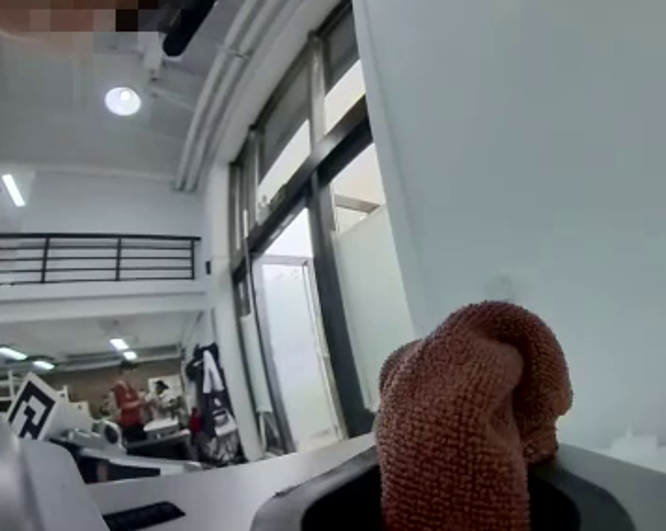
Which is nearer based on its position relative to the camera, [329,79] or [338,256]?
[338,256]

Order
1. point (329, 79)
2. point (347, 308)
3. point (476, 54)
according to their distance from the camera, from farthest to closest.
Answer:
point (329, 79) → point (347, 308) → point (476, 54)

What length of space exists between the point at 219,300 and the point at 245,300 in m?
0.42

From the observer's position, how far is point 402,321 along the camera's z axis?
156.2 cm

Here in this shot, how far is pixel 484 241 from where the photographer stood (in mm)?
797

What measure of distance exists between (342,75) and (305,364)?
2.93 m

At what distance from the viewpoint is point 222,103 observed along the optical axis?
4.12 metres

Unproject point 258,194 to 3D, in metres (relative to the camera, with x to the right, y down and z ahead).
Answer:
(-0.987, -0.909, 3.845)

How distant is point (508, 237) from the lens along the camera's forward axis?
724mm

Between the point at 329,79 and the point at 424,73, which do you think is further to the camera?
the point at 329,79

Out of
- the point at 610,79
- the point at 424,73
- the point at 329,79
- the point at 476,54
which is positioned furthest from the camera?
the point at 329,79

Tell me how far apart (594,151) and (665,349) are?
0.56 m

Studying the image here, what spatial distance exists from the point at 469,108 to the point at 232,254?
13.663 feet

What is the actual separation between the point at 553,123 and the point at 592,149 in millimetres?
150

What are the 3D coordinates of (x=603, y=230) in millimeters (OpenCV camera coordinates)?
(654, -109, 484)

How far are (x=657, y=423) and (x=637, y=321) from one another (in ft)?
0.93

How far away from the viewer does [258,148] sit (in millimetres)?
4176

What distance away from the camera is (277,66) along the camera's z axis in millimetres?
3482

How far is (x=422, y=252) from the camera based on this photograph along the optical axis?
1.01m

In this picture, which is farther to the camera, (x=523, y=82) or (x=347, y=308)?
(x=347, y=308)

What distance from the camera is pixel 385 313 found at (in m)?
1.69

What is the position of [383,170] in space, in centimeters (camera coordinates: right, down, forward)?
(20.3, -42.1, 121.7)

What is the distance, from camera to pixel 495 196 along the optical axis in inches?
30.13
